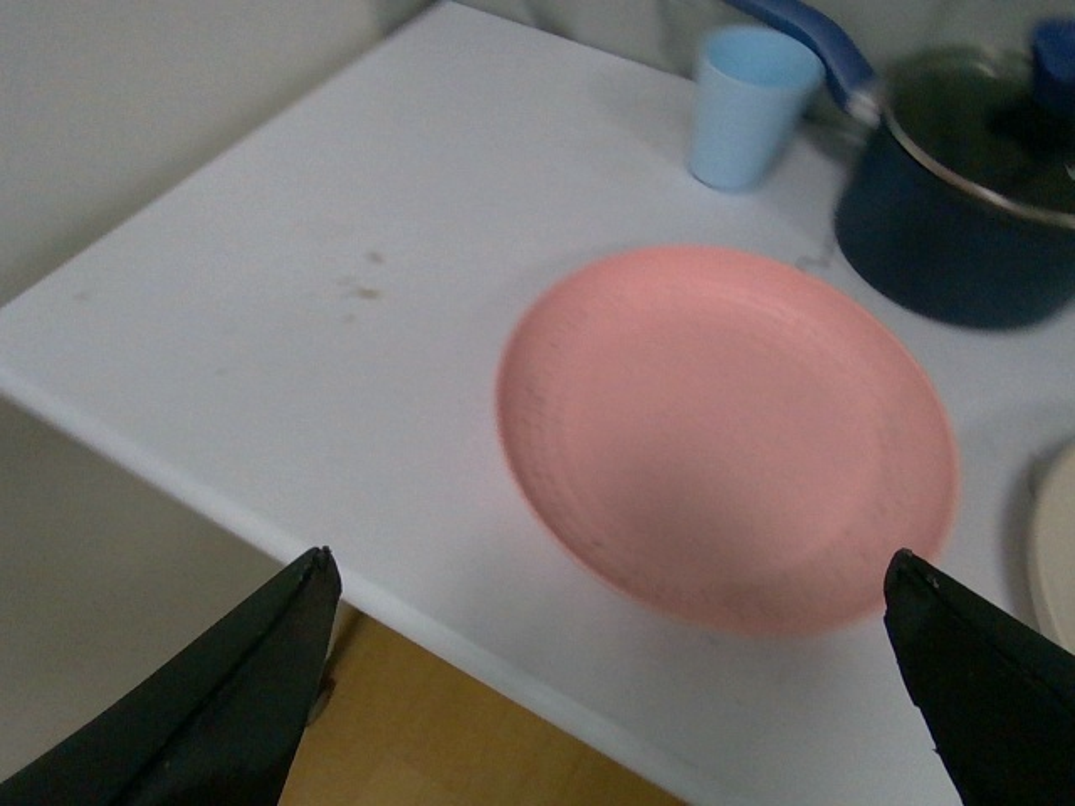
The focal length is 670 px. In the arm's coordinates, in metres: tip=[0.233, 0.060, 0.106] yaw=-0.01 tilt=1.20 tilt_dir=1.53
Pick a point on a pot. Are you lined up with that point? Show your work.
Pot: pixel (966, 202)
Going straight down, the gripper lands at: (511, 794)
Gap right in the image ≈ 0.232 m
Gap up in the image ≈ 0.269 m
Image right, in the arm's axes = (cos(yaw), sin(yaw)) = (cos(-0.01), sin(-0.01)) = (1.000, -0.010)
Image up, in the arm's axes = (-sin(yaw), cos(yaw)) = (0.010, 1.000)
Move = gap right · image right + gap up · image up = 0.232 · (1.000, -0.010) + 0.269 · (0.010, 1.000) = (0.235, 0.267) m
Goal = tip + move = (0.233, 0.060) + (0.235, 0.267) = (0.468, 0.327) m
Distance to move = √(0.235² + 0.267²) = 0.356 m
Lined up (within 0.02 m)? 0.356 ≥ 0.02, so no
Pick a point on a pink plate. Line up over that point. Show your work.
Pink plate: pixel (726, 434)
Going straight down, the gripper lands at: (511, 794)
Gap right in the image ≈ 0.111 m
Gap up in the image ≈ 0.173 m
Image right, in the arm's axes = (cos(yaw), sin(yaw)) = (cos(-0.01), sin(-0.01)) = (1.000, -0.010)
Image up, in the arm's axes = (-sin(yaw), cos(yaw)) = (0.010, 1.000)
Move = gap right · image right + gap up · image up = 0.111 · (1.000, -0.010) + 0.173 · (0.010, 1.000) = (0.113, 0.172) m
Goal = tip + move = (0.233, 0.060) + (0.113, 0.172) = (0.346, 0.232) m
Distance to move = √(0.113² + 0.172²) = 0.206 m
Lined up before moving (within 0.02 m)? 0.206 ≥ 0.02, so no
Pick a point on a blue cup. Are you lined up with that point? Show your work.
Blue cup: pixel (751, 104)
Going straight down, the gripper lands at: (511, 794)
Gap right in the image ≈ 0.135 m
Gap up in the image ≈ 0.373 m
Image right, in the arm's axes = (cos(yaw), sin(yaw)) = (cos(-0.01), sin(-0.01)) = (1.000, -0.010)
Image up, in the arm's axes = (-sin(yaw), cos(yaw)) = (0.010, 1.000)
Move = gap right · image right + gap up · image up = 0.135 · (1.000, -0.010) + 0.373 · (0.010, 1.000) = (0.139, 0.372) m
Goal = tip + move = (0.233, 0.060) + (0.139, 0.372) = (0.372, 0.432) m
Distance to move = √(0.139² + 0.372²) = 0.397 m
Lined up (within 0.02 m)? 0.397 ≥ 0.02, so no
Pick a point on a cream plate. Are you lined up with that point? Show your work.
Cream plate: pixel (1059, 538)
Going straight down, the gripper lands at: (511, 794)
Gap right in the image ≈ 0.270 m
Gap up in the image ≈ 0.114 m
Image right, in the arm's axes = (cos(yaw), sin(yaw)) = (cos(-0.01), sin(-0.01)) = (1.000, -0.010)
Image up, in the arm's axes = (-sin(yaw), cos(yaw)) = (0.010, 1.000)
Move = gap right · image right + gap up · image up = 0.270 · (1.000, -0.010) + 0.114 · (0.010, 1.000) = (0.271, 0.111) m
Goal = tip + move = (0.233, 0.060) + (0.271, 0.111) = (0.504, 0.171) m
Distance to move = √(0.271² + 0.111²) = 0.293 m
Lined up (within 0.02 m)? 0.293 ≥ 0.02, so no
